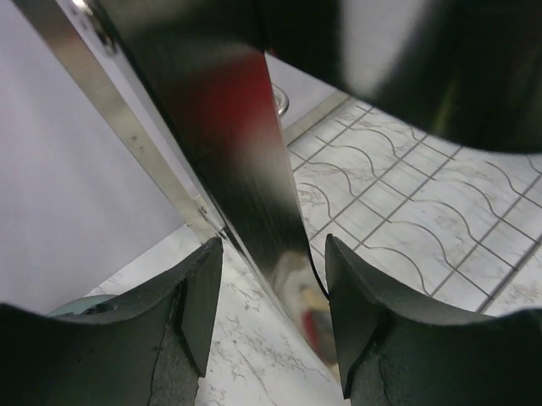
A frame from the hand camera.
depth diff the spot at pixel (345, 373) - the spot at pixel (145, 383) - 4cm
distant one of the spot at pixel (459, 184), the spot at pixel (336, 128) - The spot at pixel (336, 128)
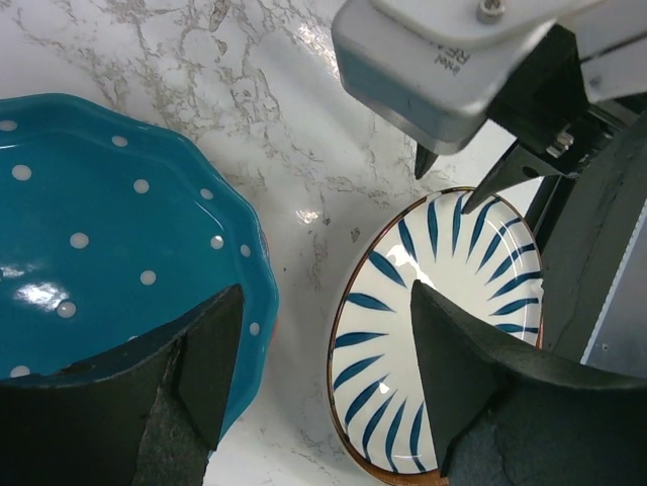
depth diff the spot at pixel (615, 210) - the spot at pixel (273, 85) - 17cm
distant one of the spot at pixel (489, 49), the spot at pixel (111, 21) - The spot at pixel (111, 21)
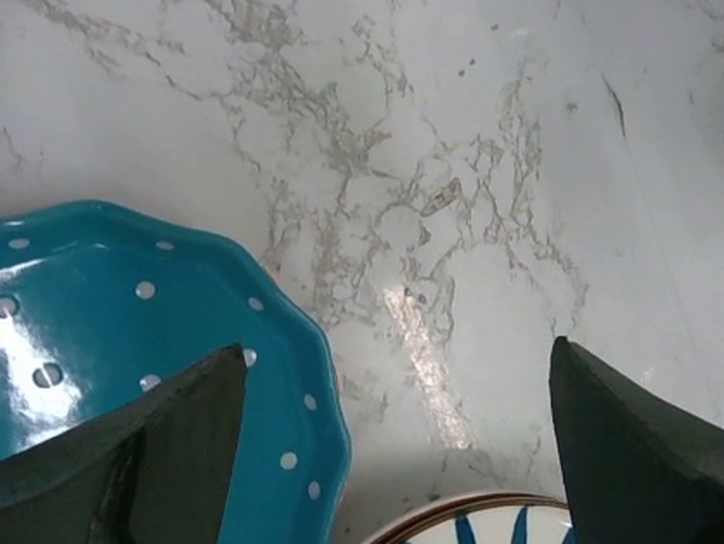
depth diff the spot at pixel (473, 198) - the spot at pixel (232, 402) - 20cm
distant one of the spot at pixel (73, 539), the spot at pixel (371, 404) - The spot at pixel (371, 404)
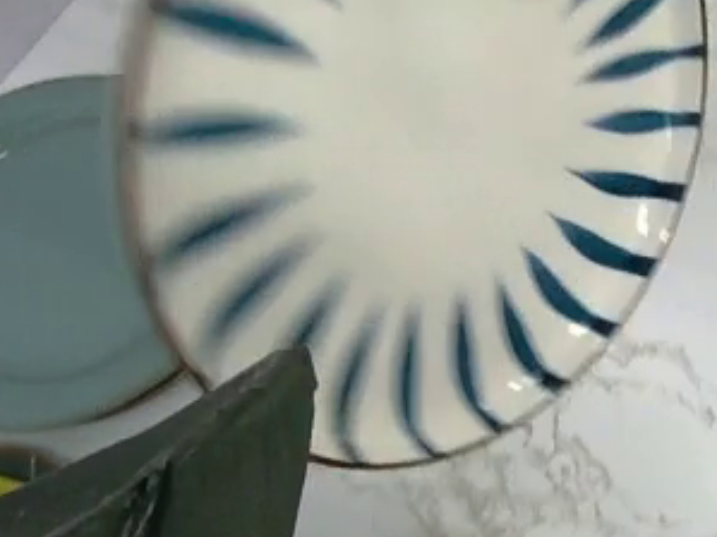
distant one of the spot at pixel (310, 260), the spot at pixel (663, 216) - The spot at pixel (663, 216)
